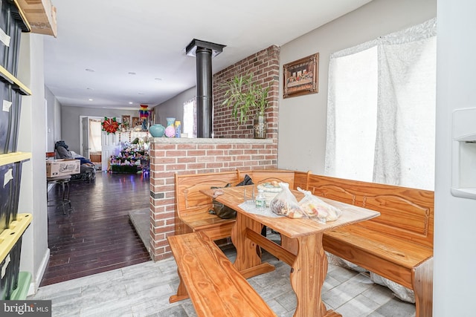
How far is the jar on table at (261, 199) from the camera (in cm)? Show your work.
Edges: (260, 189), (260, 209)
True size ≈ 13.2 cm
Size in pixels = 209 − 189 = 20 px
Focal length ≈ 240 px
Distance = focal length × true size ÷ size in pixels = 240 × 13.2 ÷ 20 = 158.4 cm
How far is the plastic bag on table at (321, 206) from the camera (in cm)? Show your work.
Edges: (297, 188), (340, 215)
True size ≈ 30.2 cm
Size in pixels = √((340 − 297)² + (215 − 188)²) = 51 px
Distance = focal length × true size ÷ size in pixels = 240 × 30.2 ÷ 51 = 142.1 cm
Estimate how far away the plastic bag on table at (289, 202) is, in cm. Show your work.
Edges: (279, 182), (301, 218)
True size ≈ 25.5 cm
Size in pixels = √((301 − 279)² + (218 − 182)²) = 42 px
Distance = focal length × true size ÷ size in pixels = 240 × 25.5 ÷ 42 = 145.7 cm
